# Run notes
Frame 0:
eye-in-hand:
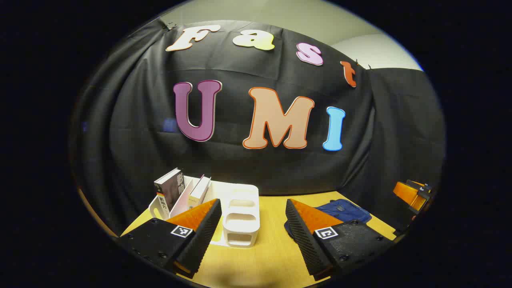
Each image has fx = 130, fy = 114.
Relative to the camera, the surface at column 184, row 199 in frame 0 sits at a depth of 37.8 cm.
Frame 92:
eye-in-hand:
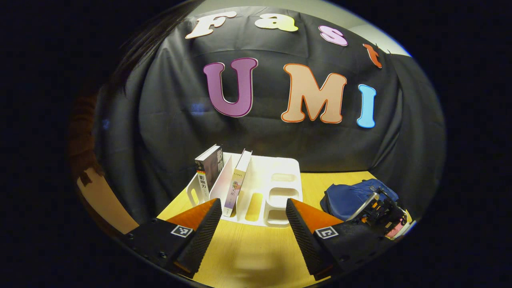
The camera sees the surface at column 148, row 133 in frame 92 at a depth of 47.8 cm.
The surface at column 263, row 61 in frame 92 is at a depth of 43.1 cm.
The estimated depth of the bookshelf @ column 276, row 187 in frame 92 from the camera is 35.5 cm.
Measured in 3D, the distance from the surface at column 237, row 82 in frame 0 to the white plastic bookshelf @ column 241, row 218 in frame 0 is 57.9 cm.
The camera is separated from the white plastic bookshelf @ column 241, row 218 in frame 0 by 32.4 cm.
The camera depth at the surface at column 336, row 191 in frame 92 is 41.8 cm.
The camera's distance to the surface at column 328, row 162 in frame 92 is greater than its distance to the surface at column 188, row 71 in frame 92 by 20.2 cm.
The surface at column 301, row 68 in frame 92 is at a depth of 43.0 cm.
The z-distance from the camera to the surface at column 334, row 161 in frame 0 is 67.5 cm.
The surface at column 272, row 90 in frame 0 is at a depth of 51.3 cm.
